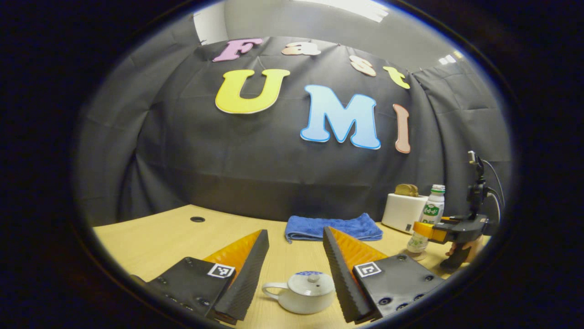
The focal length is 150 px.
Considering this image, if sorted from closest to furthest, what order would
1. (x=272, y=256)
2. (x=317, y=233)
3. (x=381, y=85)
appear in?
1. (x=272, y=256)
2. (x=317, y=233)
3. (x=381, y=85)

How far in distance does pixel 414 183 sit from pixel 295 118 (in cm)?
75.3

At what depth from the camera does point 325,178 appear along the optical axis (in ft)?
1.88

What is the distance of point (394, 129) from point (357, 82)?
0.37 metres

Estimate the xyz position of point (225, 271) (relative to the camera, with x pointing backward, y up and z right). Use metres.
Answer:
(-0.057, -0.067, -0.038)

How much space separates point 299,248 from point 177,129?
752mm

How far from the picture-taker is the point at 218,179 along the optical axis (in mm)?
547

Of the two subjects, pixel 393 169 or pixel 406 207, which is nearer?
pixel 406 207

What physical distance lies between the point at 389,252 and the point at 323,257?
0.644 feet

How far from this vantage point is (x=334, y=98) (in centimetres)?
60.3

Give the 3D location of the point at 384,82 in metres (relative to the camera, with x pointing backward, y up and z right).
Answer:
(-0.657, 0.650, 0.618)

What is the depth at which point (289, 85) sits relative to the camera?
60.2cm

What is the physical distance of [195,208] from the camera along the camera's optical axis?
53.7cm

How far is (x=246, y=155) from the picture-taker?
558 millimetres

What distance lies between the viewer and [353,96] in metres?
0.61

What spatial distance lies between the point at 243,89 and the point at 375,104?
681 mm

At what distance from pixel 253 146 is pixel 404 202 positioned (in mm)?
663

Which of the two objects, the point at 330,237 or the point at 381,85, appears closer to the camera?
the point at 330,237

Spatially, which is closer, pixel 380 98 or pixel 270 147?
pixel 270 147

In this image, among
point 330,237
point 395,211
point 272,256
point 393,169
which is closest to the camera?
point 330,237

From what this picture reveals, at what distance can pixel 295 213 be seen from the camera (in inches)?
22.32

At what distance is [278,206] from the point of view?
1.849 feet

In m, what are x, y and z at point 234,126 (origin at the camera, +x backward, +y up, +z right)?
(-0.560, 0.200, -0.240)
